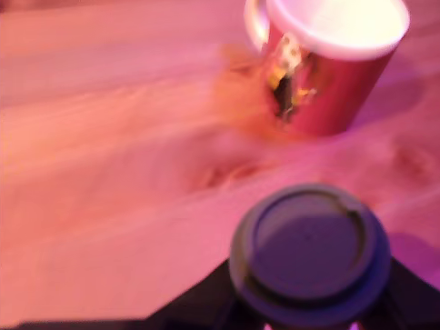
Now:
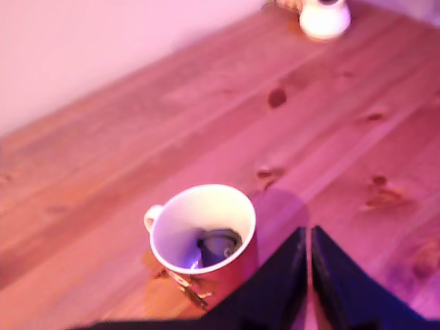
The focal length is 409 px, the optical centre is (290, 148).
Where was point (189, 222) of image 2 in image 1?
[304, 15]
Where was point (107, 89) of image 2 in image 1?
out of view
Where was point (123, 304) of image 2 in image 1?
[187, 80]
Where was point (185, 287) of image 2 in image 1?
[288, 71]
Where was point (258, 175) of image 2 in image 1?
hidden
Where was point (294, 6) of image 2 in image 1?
out of view
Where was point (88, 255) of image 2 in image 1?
[159, 20]
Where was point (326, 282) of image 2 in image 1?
on the gripper
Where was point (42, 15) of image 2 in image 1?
out of view
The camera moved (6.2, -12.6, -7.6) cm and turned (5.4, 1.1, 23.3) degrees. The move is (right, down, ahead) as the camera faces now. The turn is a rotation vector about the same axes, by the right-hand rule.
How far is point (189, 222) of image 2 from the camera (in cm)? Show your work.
Match in image 1: (304, 15)
Lens distortion: small
Corrected for the turn = (304, 15) rotated by (-5.4, -1.1, -23.3) degrees = (251, 62)
Parallax in y = 62 - 222 = -160 px
Pixels from centre = 62 - 148 = -86 px
Depth = (focal length · move down - pixels from centre · move ahead) / parallax = (409 · (-12.6) - (-86) · (-7.6)) / (-160) = (-5153.4 - 653.6) / (-160) = -5807 / (-160) = 36.3 cm
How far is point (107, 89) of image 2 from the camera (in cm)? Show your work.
Match in image 1: out of view, so can't triangulate
Depth by eye ≈ 60.2 cm
